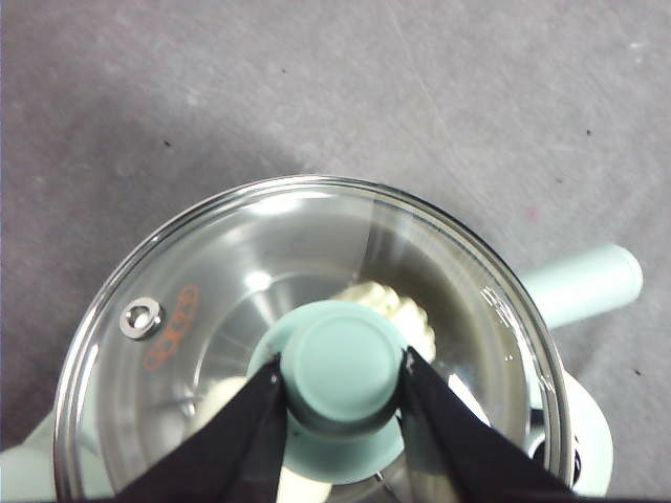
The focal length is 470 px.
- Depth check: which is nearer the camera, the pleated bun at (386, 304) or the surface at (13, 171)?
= pleated bun at (386, 304)
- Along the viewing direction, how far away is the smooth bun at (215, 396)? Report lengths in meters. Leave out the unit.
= 0.178
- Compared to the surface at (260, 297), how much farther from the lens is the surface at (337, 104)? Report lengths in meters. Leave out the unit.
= 0.181
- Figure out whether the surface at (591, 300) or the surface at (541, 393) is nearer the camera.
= surface at (541, 393)
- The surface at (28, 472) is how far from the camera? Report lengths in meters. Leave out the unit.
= 0.203
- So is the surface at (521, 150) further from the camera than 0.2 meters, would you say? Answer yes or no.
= Yes.
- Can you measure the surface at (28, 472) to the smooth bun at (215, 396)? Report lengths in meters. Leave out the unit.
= 0.099
